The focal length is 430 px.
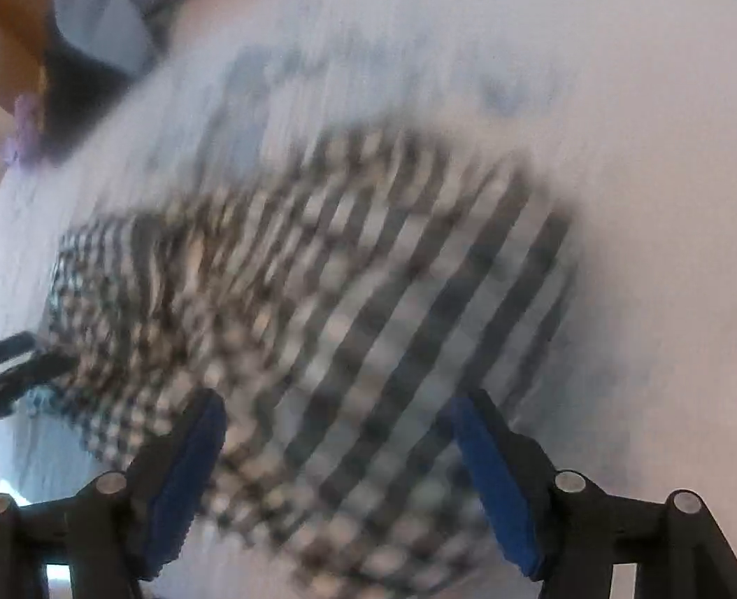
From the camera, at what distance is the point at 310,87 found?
324 mm

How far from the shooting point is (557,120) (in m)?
0.23

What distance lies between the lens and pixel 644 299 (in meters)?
0.19

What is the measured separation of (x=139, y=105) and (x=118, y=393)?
380 millimetres

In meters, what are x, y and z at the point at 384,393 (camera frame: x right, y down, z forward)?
(0.007, 0.037, 0.165)

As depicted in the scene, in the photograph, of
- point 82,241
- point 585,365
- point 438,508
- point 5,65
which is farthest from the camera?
point 5,65

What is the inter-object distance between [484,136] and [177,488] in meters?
0.25

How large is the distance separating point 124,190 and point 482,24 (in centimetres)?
37.7

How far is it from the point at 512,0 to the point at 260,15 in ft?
0.95

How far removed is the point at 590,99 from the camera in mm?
230

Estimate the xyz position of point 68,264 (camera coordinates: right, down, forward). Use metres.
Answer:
(-0.254, -0.027, 0.299)

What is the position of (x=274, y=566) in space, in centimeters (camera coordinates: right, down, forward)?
(-5.1, 15.5, 20.9)

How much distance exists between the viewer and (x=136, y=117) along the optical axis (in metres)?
0.43

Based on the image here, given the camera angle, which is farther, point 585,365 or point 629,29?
point 629,29

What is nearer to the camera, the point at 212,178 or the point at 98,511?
the point at 98,511

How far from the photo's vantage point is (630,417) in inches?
6.82

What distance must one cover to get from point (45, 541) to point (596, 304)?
0.23 meters

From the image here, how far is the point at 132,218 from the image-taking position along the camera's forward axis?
28.3 centimetres

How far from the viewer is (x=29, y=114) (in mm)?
449

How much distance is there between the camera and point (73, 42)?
1.288 feet

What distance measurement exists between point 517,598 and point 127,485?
7.33 inches

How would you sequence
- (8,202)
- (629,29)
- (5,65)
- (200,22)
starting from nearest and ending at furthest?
(629,29) < (200,22) < (8,202) < (5,65)

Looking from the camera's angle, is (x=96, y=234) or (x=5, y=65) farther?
(x=5, y=65)
